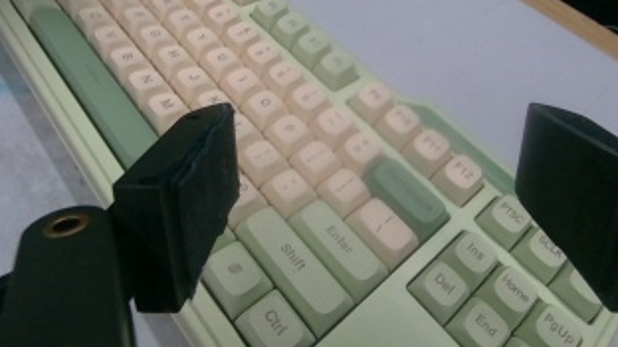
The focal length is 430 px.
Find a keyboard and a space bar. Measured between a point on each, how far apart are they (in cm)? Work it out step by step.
Keyboard: pixel (383, 254), depth ≈ 16.8 cm
Space bar: pixel (127, 133), depth ≈ 18.2 cm
Gap in the image plane ≈ 11.7 cm
Depth gap = 18.2 − 16.8 = 1.4 cm
Distance = √(gap in the image plane² + depth gap²) = √(11.7² + 1.4²) = 11.8 cm
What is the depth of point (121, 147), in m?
0.177
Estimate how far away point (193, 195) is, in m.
0.073
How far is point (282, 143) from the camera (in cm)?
19.4
